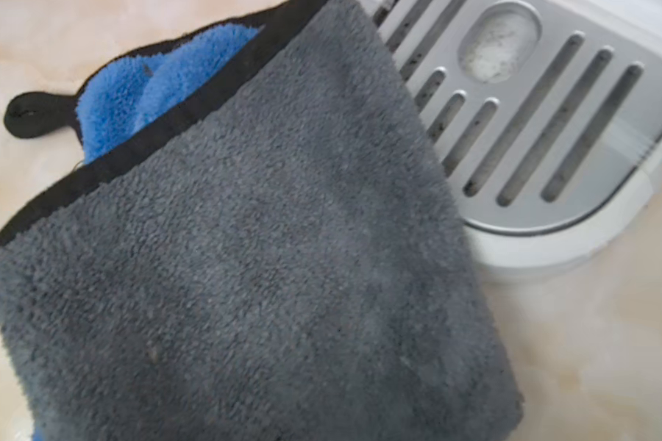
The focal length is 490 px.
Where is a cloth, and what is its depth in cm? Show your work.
Pixel: (251, 301)
Endpoints: (32, 439), (473, 261)
Apparent size = sqrt((473 - 32)^2 + (439 - 261)^2) = 476 px
Real size: about 11.9 cm
Depth = focal length * real size / apparent size = 490 * 11.9 / 476 = 12.2 cm
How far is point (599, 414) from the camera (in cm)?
14.7
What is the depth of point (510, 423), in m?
0.14
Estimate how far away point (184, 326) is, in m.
0.12
